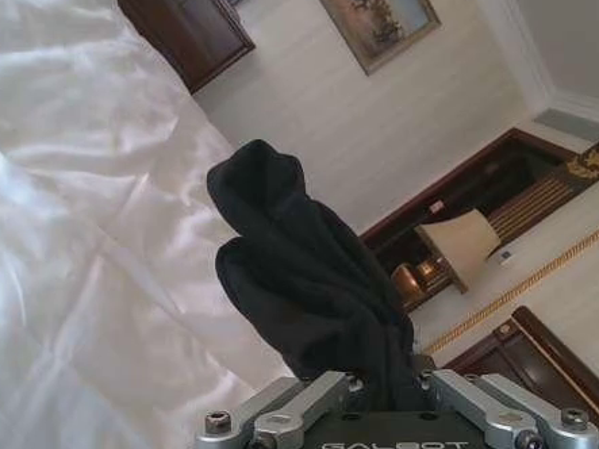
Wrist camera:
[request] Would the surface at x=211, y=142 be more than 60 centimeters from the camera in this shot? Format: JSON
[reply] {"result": true}
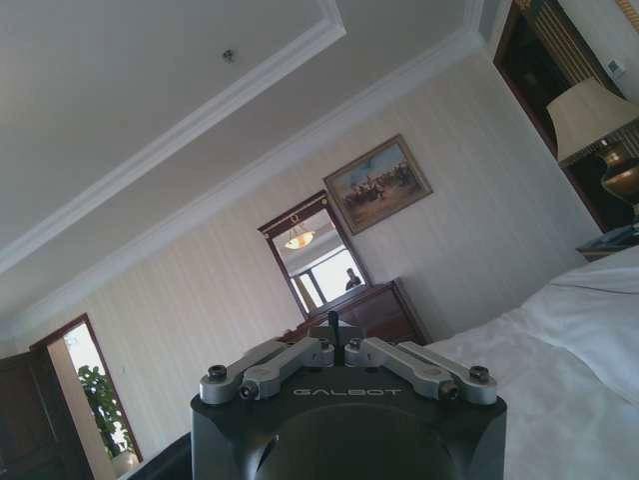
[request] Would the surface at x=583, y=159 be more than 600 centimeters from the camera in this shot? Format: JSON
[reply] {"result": false}
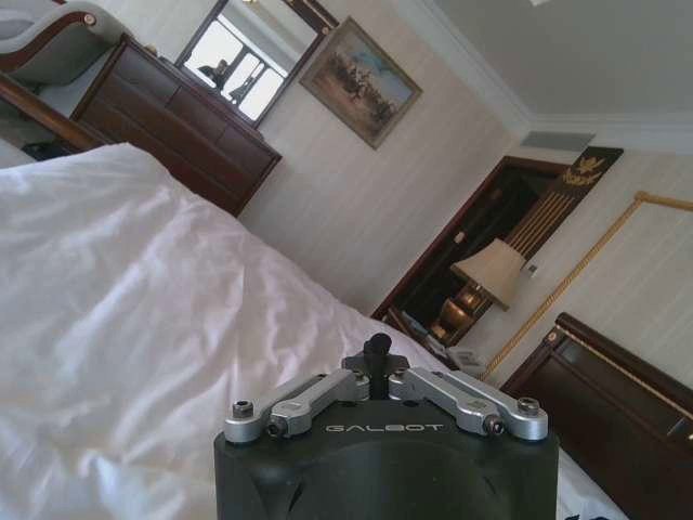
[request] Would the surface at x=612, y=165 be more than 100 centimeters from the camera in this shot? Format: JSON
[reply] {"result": true}
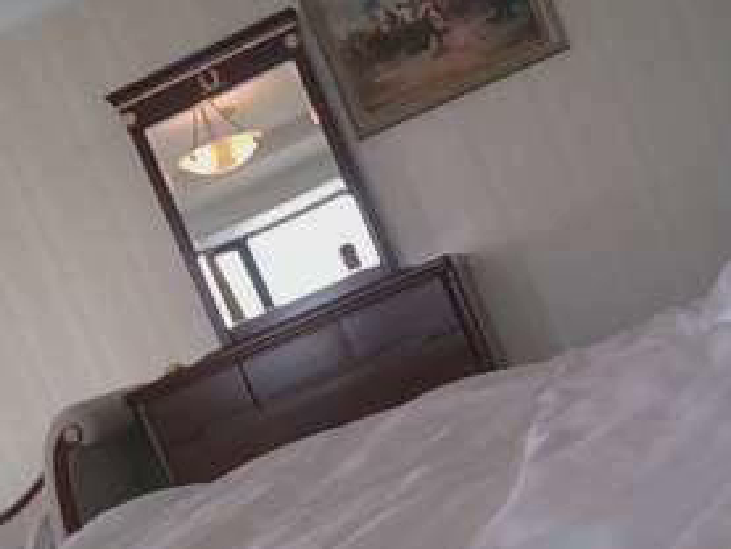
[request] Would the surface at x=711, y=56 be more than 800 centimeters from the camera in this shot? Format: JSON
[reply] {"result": false}
